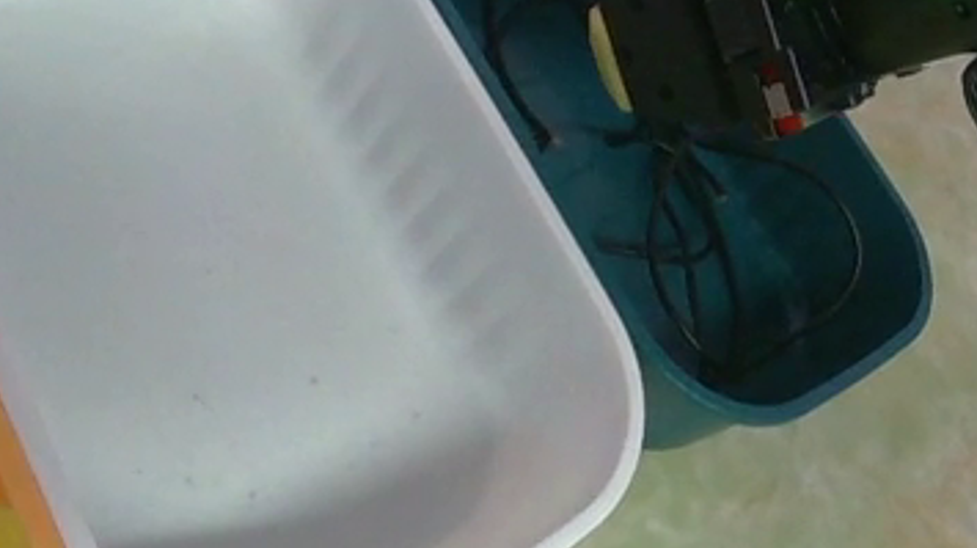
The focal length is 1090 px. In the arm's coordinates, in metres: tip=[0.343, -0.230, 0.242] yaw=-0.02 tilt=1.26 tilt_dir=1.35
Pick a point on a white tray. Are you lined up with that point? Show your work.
White tray: pixel (623, 439)
Going straight down, the gripper lands: below the image
Gap right in the image ≈ 0.110 m
Gap up in the image ≈ 0.096 m
Image right, in the arm's axes = (cos(yaw), sin(yaw)) = (cos(-0.02), sin(-0.02)) = (1.000, -0.020)
Image up, in the arm's axes = (-sin(yaw), cos(yaw)) = (0.020, 1.000)
Move = gap right · image right + gap up · image up = 0.110 · (1.000, -0.020) + 0.096 · (0.020, 1.000) = (0.112, 0.094) m
Target = tip + move = (0.343, -0.230) + (0.112, 0.094) = (0.455, -0.136) m
Distance to move = √(0.112² + 0.094²) = 0.146 m
Lined up (within 0.02 m)? 0.146 ≥ 0.02, so no
